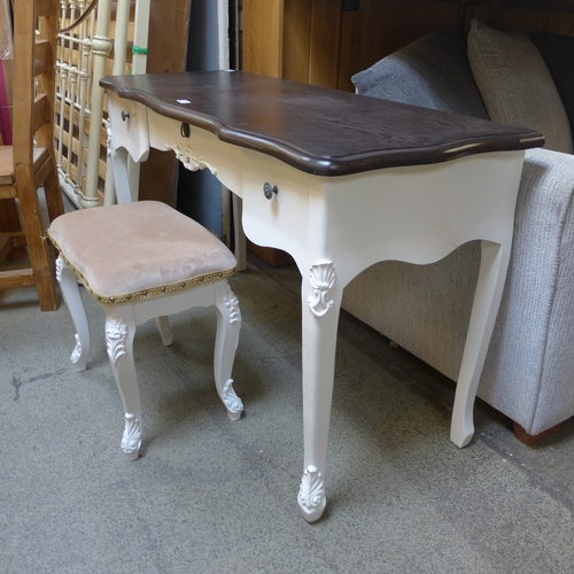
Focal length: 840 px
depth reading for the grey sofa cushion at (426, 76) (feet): 7.8
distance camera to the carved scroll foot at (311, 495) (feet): 6.1
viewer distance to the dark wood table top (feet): 5.8
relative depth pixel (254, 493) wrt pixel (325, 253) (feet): 1.2
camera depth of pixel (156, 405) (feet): 7.5
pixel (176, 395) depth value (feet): 7.7
